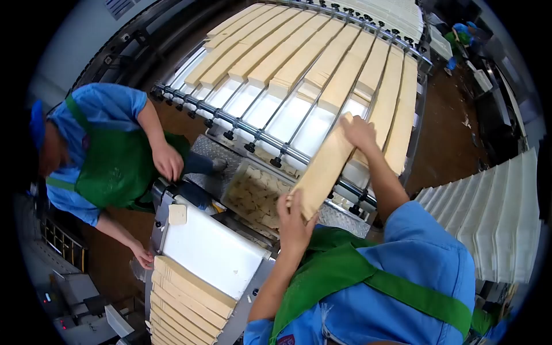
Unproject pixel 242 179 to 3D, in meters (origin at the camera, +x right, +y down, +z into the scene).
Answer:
(-0.326, -0.003, 1.452)

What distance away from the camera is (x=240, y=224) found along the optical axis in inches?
57.80

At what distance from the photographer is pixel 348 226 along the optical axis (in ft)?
4.46

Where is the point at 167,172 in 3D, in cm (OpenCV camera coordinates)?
(-33.9, -2.3, 44.4)

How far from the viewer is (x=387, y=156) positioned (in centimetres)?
48.5

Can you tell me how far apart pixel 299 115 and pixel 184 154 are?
0.64m

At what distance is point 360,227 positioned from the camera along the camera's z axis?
1.36m

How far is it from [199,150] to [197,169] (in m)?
0.53

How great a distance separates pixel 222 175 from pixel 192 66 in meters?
0.97

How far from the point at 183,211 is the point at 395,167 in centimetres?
75.2

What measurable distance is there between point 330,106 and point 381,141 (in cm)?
20.8

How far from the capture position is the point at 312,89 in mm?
578

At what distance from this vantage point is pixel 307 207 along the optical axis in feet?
1.30

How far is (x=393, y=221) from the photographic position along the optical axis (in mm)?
281

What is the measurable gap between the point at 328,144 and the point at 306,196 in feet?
0.51

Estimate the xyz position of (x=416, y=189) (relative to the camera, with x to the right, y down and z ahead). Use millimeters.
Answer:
(1530, 114, 1578)

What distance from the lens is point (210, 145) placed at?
1546 millimetres

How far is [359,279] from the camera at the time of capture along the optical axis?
0.21 metres
